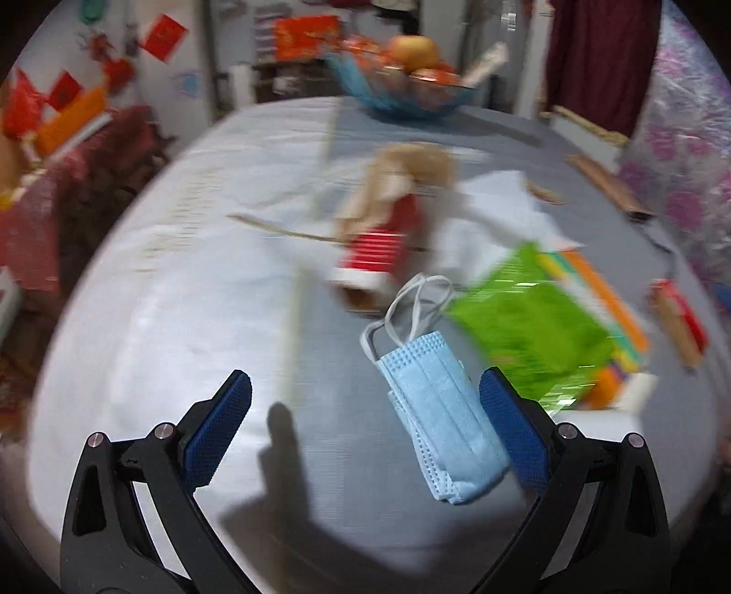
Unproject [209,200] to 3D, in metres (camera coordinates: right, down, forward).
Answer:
(-0.158, -0.092, 0.240)

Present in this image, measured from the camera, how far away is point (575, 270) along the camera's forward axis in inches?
5.88

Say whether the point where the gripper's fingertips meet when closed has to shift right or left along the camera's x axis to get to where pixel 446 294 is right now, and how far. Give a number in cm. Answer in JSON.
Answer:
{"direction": "right", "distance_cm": 5.0}

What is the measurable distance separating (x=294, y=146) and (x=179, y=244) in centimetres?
19.9

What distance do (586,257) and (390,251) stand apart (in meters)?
0.197

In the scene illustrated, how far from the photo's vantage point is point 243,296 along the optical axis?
16.6cm

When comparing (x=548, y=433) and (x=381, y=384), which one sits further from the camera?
(x=381, y=384)

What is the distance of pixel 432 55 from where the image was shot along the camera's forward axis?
0.313 m

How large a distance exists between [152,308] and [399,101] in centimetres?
40.8

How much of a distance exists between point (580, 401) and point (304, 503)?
0.149m

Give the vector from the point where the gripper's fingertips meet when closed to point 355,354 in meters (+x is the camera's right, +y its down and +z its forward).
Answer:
(-0.006, -0.003, 0.014)

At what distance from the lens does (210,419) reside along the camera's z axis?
0.072 m

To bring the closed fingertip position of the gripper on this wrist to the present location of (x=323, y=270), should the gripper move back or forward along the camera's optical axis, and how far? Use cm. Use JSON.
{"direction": "forward", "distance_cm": 5.1}

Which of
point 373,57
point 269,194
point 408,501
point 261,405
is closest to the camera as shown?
point 408,501

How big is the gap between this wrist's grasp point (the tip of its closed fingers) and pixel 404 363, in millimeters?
19

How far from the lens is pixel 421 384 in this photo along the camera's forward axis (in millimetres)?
117

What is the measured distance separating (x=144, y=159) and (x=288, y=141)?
135.2cm

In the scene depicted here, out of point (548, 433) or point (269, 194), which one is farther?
point (269, 194)

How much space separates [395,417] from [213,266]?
0.159m

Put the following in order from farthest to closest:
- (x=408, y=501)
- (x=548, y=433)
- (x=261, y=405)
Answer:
(x=261, y=405) → (x=408, y=501) → (x=548, y=433)

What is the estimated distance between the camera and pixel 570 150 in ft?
1.355

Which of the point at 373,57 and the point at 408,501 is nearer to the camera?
the point at 408,501

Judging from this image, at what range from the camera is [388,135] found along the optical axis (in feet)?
1.122

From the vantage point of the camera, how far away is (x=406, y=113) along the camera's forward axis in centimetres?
37.5

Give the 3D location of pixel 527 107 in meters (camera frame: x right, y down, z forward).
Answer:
(0.732, -0.842, 0.911)

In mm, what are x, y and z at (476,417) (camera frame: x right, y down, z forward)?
(48, 55, 108)

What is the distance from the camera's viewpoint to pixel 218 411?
7.7cm
